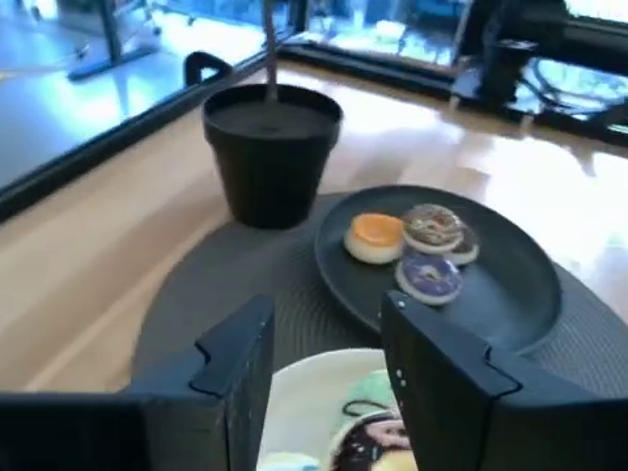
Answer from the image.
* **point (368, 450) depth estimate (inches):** 9
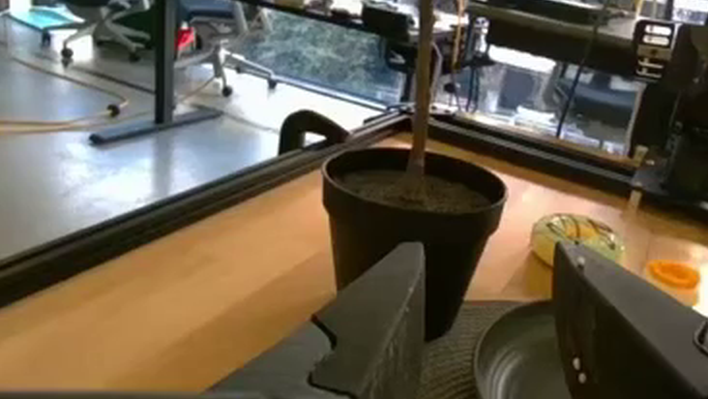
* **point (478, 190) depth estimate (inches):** 17
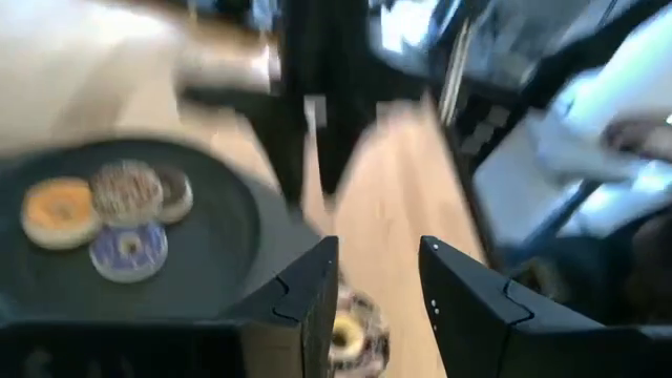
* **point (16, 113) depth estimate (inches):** 13
